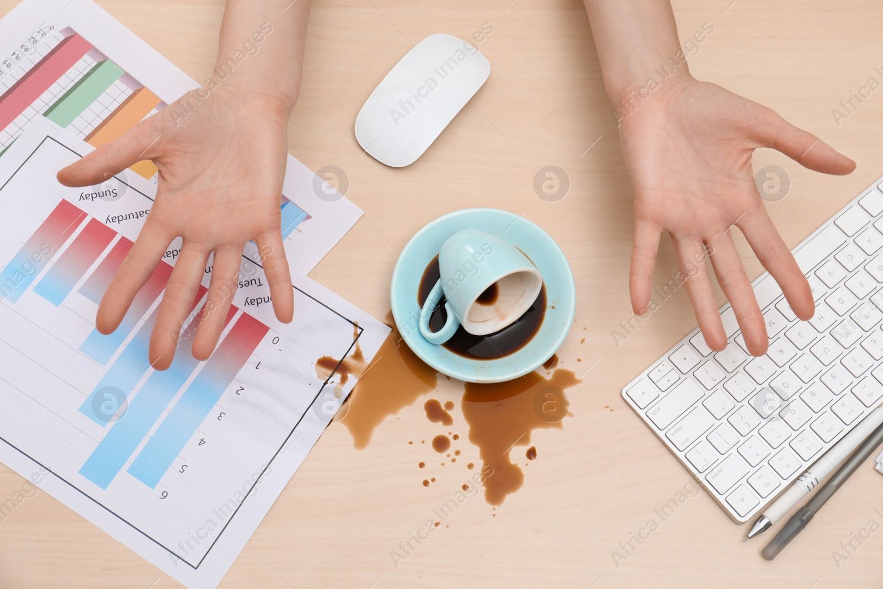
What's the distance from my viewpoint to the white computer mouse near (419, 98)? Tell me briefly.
The camera is 47.9 cm from the white computer mouse near (419, 98).
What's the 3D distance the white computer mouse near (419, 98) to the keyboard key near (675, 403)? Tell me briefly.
Looks like 29.1 cm.
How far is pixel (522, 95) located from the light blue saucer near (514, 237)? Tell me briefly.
Close to 11.7 cm.
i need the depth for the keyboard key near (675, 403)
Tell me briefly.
47.2 cm from the camera.
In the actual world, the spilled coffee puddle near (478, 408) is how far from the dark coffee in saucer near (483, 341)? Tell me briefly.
I'd say 4.8 cm.
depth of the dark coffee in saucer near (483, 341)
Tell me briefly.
Close to 47.0 cm.
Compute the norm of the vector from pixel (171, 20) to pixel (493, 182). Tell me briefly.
Roughly 27.3 cm.
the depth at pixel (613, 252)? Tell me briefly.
That's 49.3 cm.
